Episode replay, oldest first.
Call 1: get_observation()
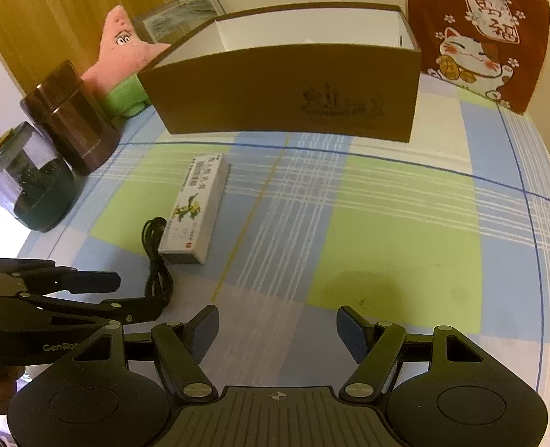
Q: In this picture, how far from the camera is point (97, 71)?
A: About 380 mm
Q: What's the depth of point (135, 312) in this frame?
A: About 164 mm
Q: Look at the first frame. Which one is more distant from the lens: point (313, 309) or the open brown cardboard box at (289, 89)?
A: The open brown cardboard box at (289, 89)
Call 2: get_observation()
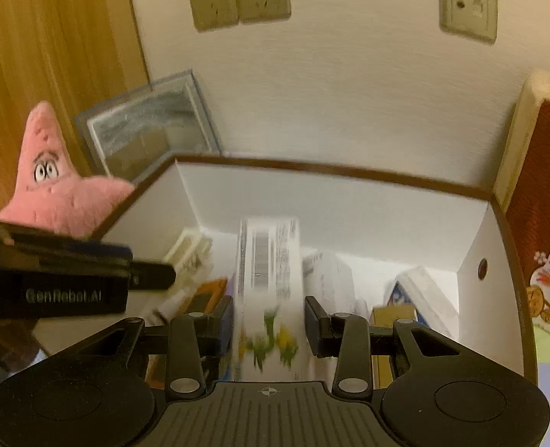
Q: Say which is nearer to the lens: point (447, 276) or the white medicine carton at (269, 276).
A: The white medicine carton at (269, 276)
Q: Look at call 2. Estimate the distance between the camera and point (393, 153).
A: About 427 mm
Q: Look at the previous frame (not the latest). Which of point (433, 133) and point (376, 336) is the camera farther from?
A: Point (433, 133)
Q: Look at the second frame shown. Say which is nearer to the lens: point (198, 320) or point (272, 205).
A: Point (198, 320)
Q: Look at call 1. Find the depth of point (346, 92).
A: About 261 mm
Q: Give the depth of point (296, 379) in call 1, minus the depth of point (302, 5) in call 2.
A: -149 mm
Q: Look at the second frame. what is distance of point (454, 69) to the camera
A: About 301 mm
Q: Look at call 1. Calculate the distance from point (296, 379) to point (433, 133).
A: About 317 mm
